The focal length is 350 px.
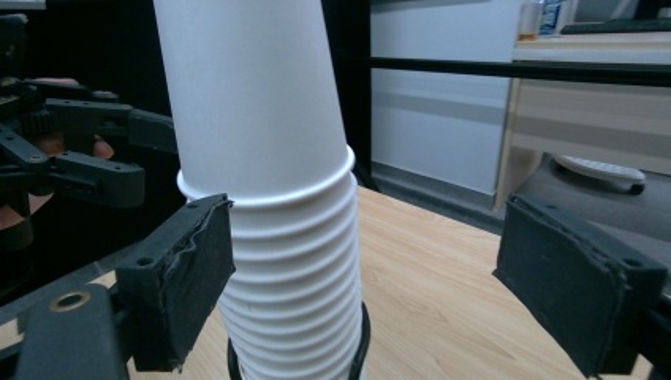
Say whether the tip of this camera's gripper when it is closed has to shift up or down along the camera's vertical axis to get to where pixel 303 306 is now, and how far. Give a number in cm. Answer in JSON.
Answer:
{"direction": "down", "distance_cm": 5.1}

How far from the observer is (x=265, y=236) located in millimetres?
151

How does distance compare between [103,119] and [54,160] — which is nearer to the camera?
[54,160]

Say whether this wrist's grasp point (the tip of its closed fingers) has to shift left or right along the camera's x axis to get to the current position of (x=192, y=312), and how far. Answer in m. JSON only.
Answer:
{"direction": "left", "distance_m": 0.040}

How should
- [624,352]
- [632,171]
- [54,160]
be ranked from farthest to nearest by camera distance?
[632,171] > [54,160] > [624,352]

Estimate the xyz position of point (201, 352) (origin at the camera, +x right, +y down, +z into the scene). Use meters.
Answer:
(-0.147, 0.180, 0.378)

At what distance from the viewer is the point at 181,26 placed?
13.0 centimetres

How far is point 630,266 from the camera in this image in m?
0.061

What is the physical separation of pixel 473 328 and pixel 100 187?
36.9cm

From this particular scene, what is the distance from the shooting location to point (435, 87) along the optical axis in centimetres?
157.6

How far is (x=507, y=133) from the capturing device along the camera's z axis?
141.9 centimetres

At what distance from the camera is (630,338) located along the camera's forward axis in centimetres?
6.5

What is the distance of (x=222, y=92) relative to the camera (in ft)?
0.443

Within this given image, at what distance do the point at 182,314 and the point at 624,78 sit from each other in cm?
113.3

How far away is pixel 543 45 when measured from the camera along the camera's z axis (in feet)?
3.966

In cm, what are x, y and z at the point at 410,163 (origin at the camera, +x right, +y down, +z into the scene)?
(40.9, -13.9, 186.3)

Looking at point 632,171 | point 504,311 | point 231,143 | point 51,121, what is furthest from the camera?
point 632,171

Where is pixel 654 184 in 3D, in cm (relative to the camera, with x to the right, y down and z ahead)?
(151.0, -2.4, 161.5)

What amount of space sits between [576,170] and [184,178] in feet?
6.495

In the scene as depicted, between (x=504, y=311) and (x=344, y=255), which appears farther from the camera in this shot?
(x=504, y=311)

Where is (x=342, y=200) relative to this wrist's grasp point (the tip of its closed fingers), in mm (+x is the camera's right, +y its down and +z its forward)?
(-5, -1, 55)

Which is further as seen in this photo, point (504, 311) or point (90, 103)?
point (504, 311)

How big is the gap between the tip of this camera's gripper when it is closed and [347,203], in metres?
0.057

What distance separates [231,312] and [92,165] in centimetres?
10.3

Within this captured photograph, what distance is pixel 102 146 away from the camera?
24.4cm

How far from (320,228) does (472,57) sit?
4.836 ft

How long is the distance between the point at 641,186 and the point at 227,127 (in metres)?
2.051
